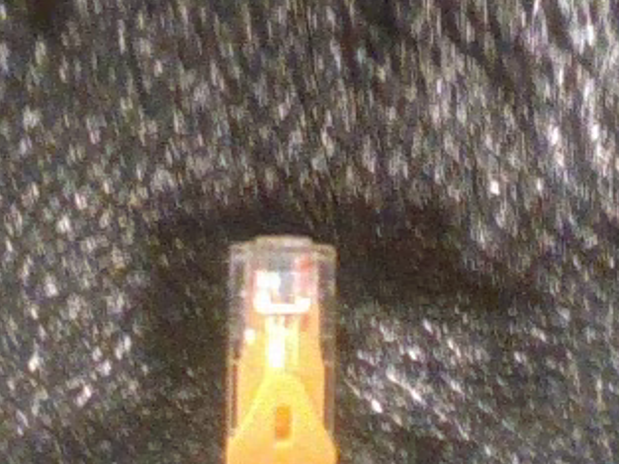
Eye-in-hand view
Tell me if point x=319, y=101 is nearer to the camera than 20 cm. Return a boolean. Answer: false
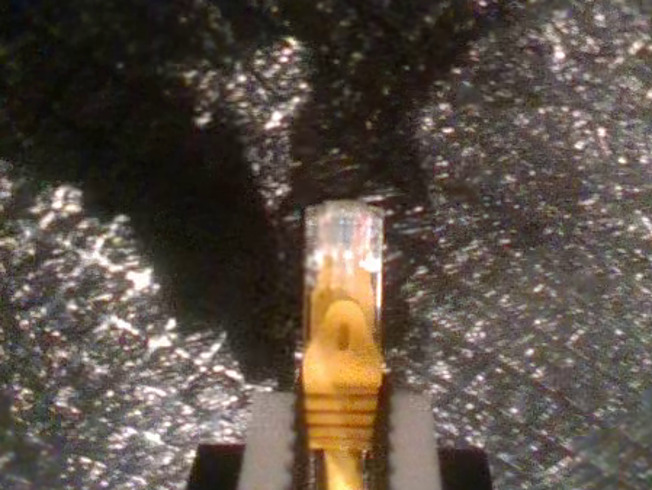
Tell me if point x=532, y=245 is nearer to the camera than 20 cm. Return a boolean. Answer: true
